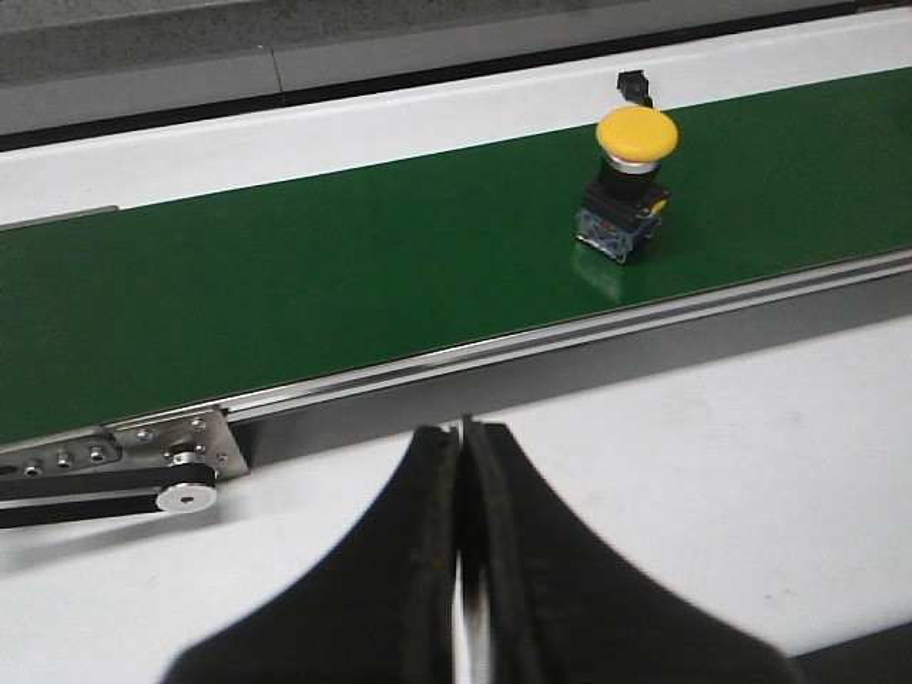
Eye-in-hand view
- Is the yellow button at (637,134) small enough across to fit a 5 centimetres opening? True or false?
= True
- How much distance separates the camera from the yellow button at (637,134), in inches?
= 12.7
